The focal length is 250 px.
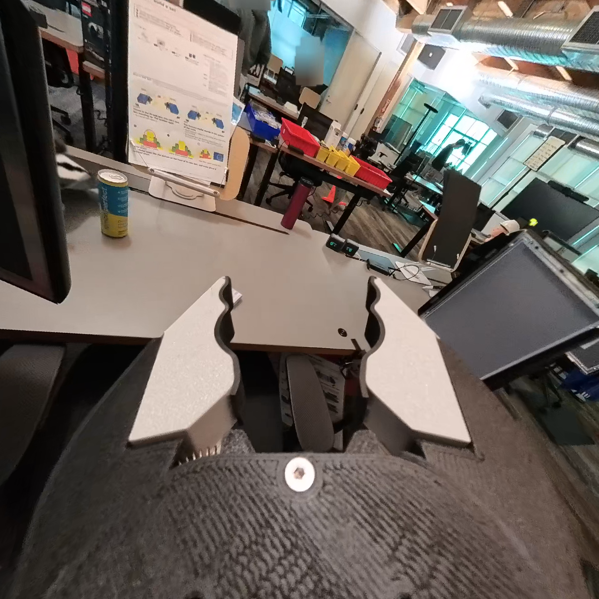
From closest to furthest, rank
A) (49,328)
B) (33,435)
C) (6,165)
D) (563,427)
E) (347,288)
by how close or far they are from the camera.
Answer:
(6,165)
(33,435)
(49,328)
(347,288)
(563,427)

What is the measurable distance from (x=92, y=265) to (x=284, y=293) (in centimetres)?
49.4

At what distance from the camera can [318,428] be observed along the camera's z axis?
575mm

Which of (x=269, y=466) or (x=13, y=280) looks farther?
(x=13, y=280)

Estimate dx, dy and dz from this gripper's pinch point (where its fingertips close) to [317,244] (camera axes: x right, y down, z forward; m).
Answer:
(0.084, -0.242, 1.023)

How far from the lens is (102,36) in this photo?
55.52 inches

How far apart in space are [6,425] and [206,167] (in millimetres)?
790

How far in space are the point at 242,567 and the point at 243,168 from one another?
0.996 m

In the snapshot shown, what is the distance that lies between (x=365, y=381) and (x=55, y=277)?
41.3cm

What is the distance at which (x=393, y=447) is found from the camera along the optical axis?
67 mm

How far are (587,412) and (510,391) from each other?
4.423ft

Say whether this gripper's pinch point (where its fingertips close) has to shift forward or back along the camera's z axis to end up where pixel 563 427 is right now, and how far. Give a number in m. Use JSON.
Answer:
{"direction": "forward", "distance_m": 2.243}

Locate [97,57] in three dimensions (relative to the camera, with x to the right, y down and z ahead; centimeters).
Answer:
(-118.1, -141.5, 147.2)

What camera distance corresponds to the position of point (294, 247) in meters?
1.059

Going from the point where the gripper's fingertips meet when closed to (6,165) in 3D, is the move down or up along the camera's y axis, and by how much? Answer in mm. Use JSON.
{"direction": "up", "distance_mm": 111}

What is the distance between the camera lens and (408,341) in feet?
0.287

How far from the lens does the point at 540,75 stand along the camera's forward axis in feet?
15.996

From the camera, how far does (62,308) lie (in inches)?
19.22

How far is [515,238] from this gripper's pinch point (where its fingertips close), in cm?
59.9

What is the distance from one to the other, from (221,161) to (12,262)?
27.13 inches

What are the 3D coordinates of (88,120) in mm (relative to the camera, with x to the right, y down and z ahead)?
(-1566, -1326, 1862)

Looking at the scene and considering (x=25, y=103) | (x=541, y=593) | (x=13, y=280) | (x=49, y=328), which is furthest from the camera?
(x=49, y=328)

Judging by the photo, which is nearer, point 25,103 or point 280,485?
point 280,485

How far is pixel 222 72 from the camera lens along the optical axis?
2.558ft

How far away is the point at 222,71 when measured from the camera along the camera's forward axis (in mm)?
779

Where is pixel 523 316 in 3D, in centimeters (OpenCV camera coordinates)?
(40.8, 3.2, 45.8)

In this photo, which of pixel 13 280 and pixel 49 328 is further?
pixel 49 328
